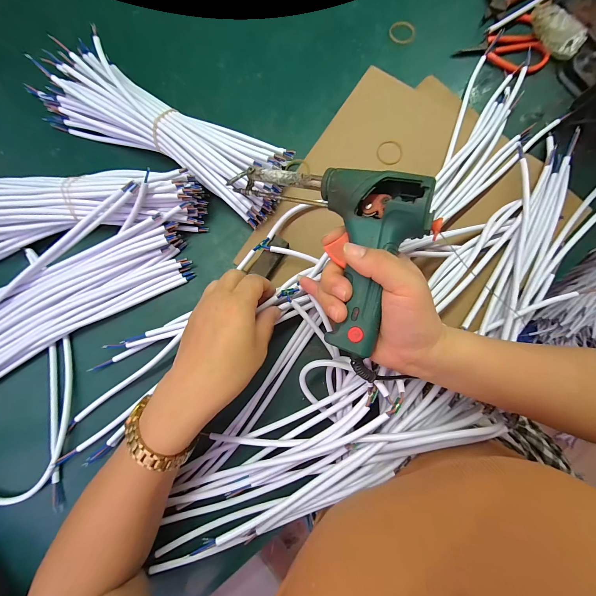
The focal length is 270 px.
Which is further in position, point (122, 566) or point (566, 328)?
point (566, 328)

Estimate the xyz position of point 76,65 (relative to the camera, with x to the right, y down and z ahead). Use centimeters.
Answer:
(-25.4, -26.7, 31.3)

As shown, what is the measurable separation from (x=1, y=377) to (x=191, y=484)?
25.0 cm

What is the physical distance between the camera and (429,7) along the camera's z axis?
361 mm

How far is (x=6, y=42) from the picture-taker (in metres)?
0.388

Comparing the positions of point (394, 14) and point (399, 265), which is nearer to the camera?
point (399, 265)

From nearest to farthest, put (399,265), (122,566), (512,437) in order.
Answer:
1. (399,265)
2. (122,566)
3. (512,437)

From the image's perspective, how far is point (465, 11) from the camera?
35.9cm

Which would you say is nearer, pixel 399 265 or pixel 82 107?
pixel 399 265

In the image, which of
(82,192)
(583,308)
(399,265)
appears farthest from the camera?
(583,308)

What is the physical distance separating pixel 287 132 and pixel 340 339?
284mm

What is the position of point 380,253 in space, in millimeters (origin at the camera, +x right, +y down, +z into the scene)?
(58, -31, 190)

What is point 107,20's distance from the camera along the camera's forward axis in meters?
0.375

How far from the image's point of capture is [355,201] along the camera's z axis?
20.9 centimetres

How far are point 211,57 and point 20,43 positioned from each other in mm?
282

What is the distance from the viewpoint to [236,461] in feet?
0.987

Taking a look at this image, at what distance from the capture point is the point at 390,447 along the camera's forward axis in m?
0.255

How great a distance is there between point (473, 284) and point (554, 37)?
32.6 centimetres

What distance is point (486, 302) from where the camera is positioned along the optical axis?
0.956 ft

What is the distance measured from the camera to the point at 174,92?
1.171ft

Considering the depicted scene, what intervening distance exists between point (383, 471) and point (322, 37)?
53.8 centimetres

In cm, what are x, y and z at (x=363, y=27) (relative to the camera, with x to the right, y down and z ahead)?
(8.8, -36.4, 36.3)

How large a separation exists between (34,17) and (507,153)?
662 millimetres
